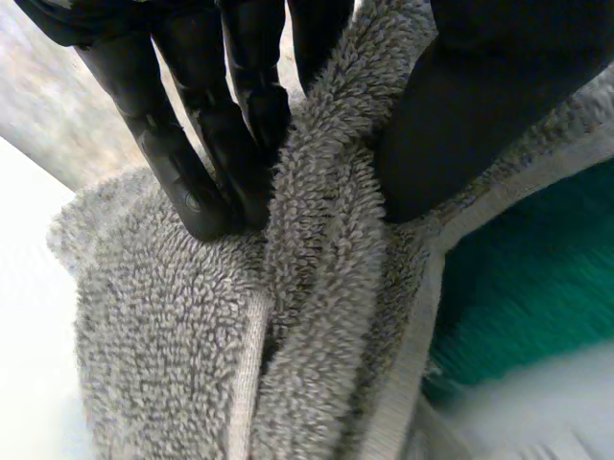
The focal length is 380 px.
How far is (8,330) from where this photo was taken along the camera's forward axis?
21.6cm

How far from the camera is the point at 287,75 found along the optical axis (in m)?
0.457

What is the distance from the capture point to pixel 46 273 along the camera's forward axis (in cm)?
27.9

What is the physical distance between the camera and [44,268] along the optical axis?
0.284 meters

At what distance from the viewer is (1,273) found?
249mm

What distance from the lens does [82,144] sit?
0.445 meters

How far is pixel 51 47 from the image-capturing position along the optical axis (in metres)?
0.429

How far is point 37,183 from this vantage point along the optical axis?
0.399 m

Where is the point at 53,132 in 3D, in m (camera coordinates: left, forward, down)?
(0.300, 0.440, -0.119)

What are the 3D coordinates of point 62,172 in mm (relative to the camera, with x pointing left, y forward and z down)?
(293, 446, -73)

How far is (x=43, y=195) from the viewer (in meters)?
0.386

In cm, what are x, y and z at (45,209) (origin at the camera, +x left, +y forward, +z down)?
(25.7, 36.5, -2.3)
